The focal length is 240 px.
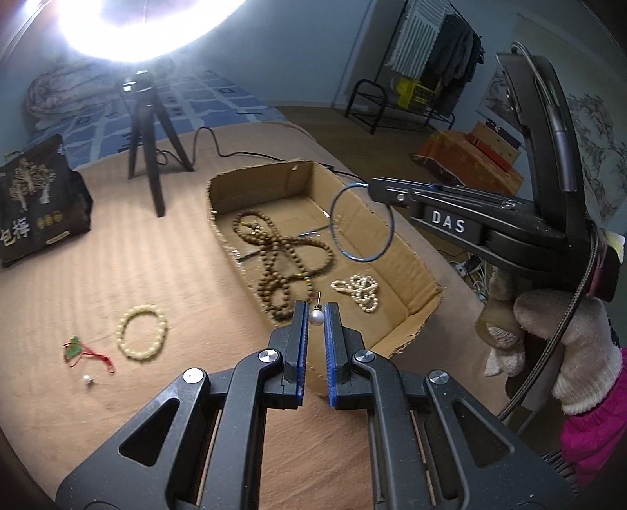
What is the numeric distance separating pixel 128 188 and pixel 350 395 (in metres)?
0.423

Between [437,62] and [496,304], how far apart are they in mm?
2342

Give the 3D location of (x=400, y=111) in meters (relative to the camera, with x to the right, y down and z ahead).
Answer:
(0.909, -1.445, 2.156)

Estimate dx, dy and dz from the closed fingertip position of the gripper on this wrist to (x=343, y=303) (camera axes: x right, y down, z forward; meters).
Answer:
(0.032, 0.028, 0.135)

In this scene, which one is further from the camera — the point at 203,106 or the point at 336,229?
the point at 203,106

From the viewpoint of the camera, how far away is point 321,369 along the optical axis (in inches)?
8.12

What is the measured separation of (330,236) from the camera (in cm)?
32.8

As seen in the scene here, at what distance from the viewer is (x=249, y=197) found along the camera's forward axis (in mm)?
320

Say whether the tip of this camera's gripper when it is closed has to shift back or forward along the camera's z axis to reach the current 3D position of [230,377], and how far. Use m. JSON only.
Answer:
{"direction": "back", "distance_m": 0.058}

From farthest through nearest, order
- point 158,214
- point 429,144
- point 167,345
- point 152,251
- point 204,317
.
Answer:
point 429,144 > point 158,214 > point 152,251 > point 204,317 > point 167,345

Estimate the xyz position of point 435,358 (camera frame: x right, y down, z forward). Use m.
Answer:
(0.151, 0.139, 0.251)

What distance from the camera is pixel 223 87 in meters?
0.801

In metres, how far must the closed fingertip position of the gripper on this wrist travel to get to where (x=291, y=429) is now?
0.135

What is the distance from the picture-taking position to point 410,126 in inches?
87.21

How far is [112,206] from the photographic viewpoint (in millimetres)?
271

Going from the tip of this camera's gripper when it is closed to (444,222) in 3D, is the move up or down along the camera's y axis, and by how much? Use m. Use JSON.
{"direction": "up", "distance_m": 0.046}

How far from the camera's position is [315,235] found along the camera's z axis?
1.059ft

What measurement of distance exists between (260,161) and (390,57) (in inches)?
65.93

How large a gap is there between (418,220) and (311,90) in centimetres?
202.5

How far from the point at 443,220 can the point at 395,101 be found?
2.120 meters

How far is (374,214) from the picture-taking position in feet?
0.964

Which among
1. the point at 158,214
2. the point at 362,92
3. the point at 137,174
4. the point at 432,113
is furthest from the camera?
the point at 432,113

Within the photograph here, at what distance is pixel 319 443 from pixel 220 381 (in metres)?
0.167

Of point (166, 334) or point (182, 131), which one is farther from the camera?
point (182, 131)

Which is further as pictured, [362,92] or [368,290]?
[362,92]

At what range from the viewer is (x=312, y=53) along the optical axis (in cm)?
140.0

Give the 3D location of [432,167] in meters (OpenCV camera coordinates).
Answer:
(0.813, -0.551, 1.456)
